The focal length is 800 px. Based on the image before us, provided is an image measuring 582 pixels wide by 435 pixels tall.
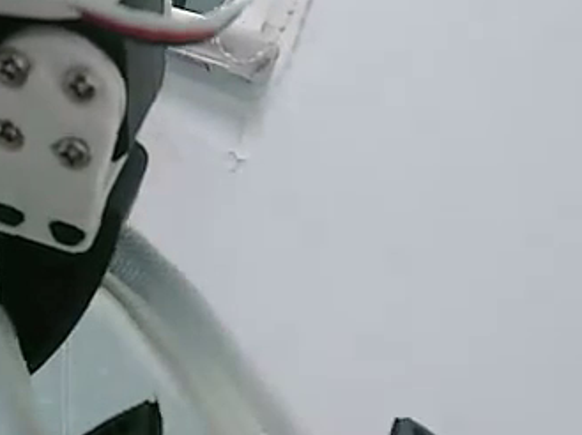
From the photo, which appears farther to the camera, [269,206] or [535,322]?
[269,206]

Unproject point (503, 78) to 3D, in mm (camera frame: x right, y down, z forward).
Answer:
(109, -71, 431)

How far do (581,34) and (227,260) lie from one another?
0.797 ft

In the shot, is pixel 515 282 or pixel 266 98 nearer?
pixel 515 282

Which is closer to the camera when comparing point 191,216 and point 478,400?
point 478,400

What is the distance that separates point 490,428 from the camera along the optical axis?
0.412 meters

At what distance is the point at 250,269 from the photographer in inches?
20.04

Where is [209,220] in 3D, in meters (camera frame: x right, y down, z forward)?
(-0.055, 0.002, 0.534)

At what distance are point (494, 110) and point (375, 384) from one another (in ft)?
0.530

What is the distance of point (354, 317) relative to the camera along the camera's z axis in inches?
18.20

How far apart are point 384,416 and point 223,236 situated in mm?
160

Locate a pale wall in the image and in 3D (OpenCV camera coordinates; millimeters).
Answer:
[568,170], at (135, -22, 405)

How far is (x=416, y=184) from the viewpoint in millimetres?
451

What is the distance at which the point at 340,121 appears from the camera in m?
0.485

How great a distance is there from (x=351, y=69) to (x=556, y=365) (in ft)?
0.675

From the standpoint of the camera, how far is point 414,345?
439mm

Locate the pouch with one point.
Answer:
(195, 384)

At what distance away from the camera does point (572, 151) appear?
0.406 meters

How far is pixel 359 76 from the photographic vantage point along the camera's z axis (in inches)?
18.98
